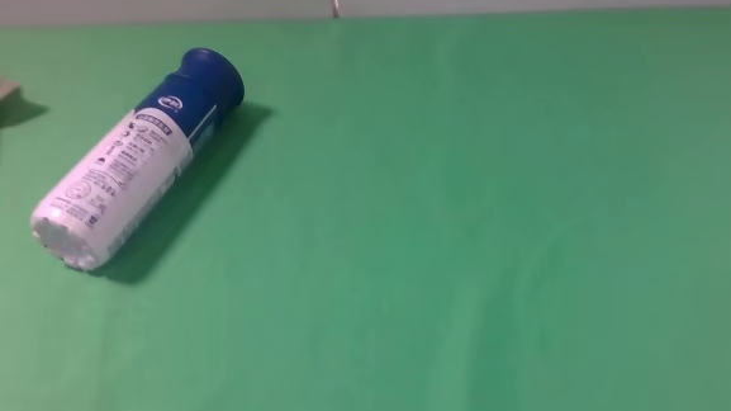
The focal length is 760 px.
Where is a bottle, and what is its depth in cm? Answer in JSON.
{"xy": [133, 155], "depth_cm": 46.3}
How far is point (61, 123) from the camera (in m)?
0.562
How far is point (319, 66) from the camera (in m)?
0.601
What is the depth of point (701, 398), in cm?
39.2
